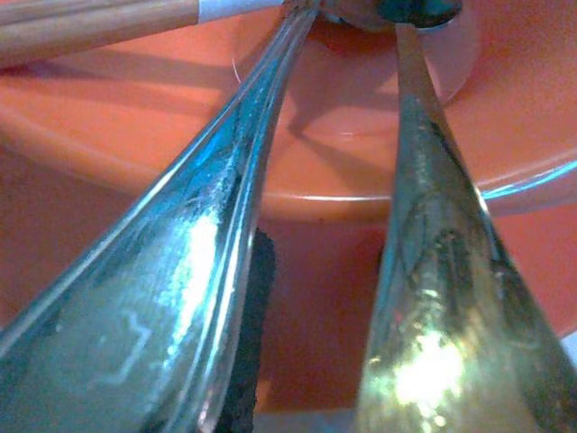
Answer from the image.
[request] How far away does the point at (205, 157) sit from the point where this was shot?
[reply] It's 60 mm away.
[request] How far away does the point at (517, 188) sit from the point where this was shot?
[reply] It's 76 mm away.
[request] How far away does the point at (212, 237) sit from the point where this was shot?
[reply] It's 52 mm away.
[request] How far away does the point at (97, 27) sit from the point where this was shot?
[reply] It's 89 mm away.
